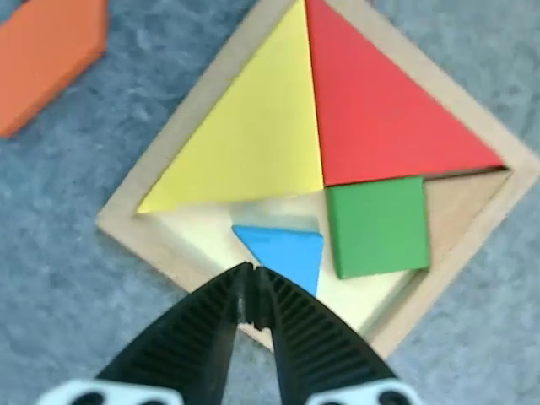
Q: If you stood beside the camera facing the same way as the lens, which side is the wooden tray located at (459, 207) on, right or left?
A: right
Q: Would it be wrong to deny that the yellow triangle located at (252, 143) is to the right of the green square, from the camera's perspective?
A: no
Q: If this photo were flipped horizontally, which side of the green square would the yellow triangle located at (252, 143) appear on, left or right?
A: right
